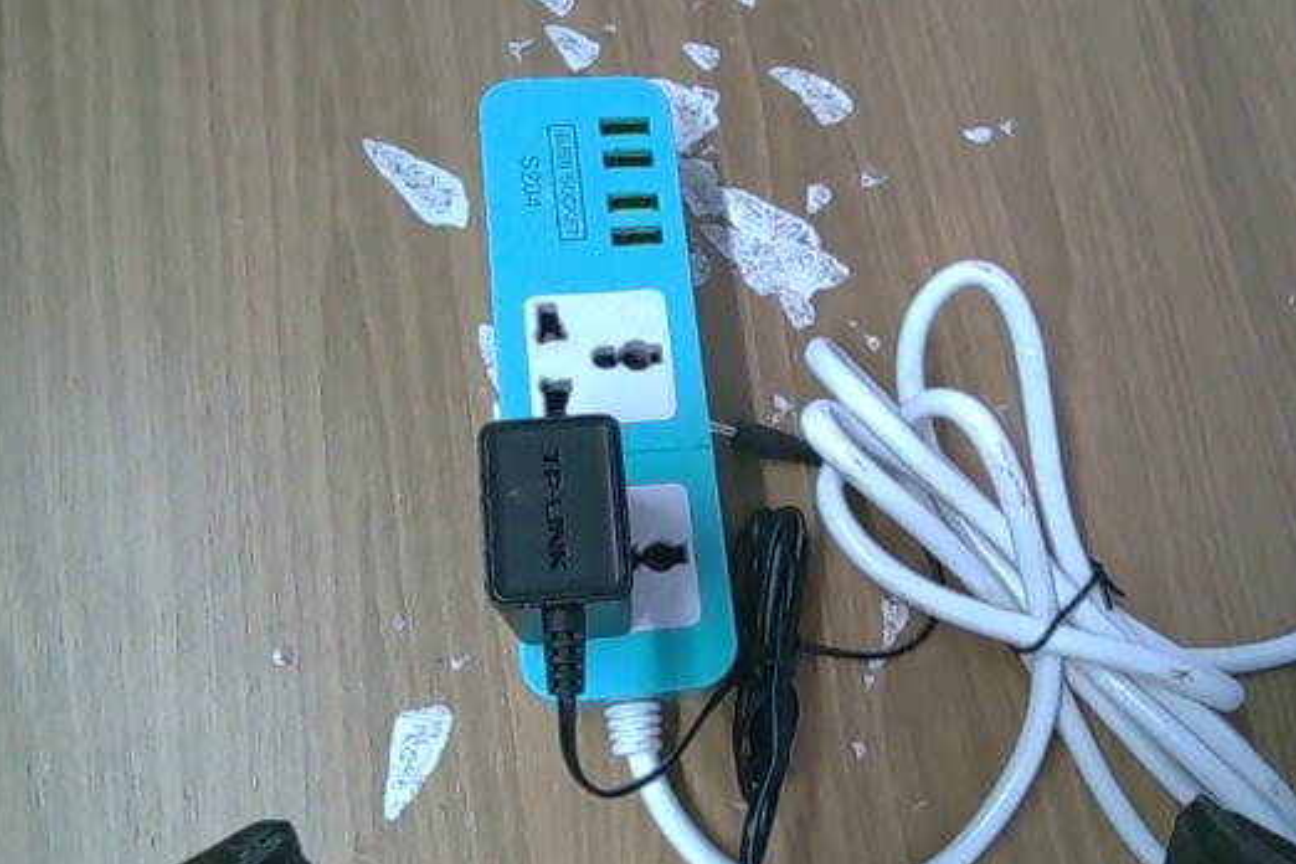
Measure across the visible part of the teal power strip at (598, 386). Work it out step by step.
Physical span ≈ 4.9 cm
Edges: (500, 399), (704, 373)
Apparent span = √((704 − 500)² + (399 − 373)²) = 206 px
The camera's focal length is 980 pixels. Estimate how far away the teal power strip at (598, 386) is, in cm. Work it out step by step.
Depth = focal length × physical span ÷ apparent span = 980 × 4.9 ÷ 206 = 23.3 cm
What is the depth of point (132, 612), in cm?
23.2
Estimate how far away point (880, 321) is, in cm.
27.9
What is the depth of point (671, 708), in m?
0.243
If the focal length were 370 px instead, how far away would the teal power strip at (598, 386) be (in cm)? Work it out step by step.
Depth = focal length × physical span ÷ apparent span = 370 × 4.9 ÷ 206 = 8.8 cm
